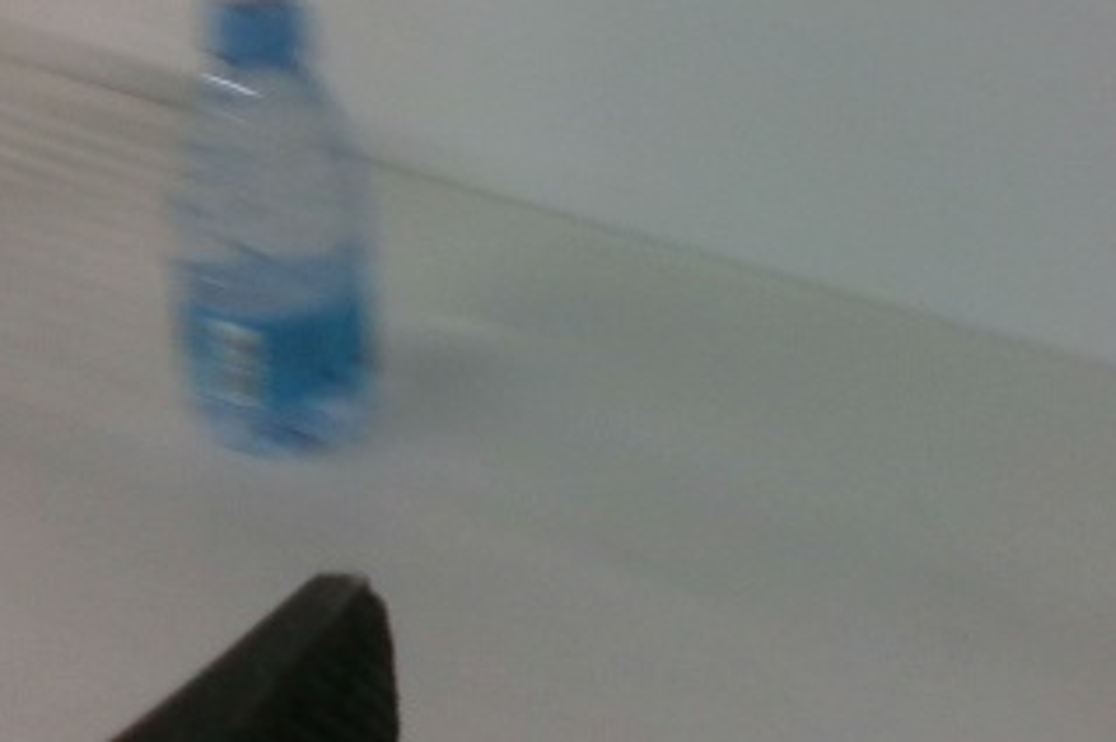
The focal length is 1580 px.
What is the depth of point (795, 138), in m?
0.68
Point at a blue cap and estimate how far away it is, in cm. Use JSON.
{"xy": [257, 15], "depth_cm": 51.2}
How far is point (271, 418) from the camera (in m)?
0.56
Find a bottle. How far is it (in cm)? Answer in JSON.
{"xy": [274, 190], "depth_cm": 52.8}
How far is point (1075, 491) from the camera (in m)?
0.58
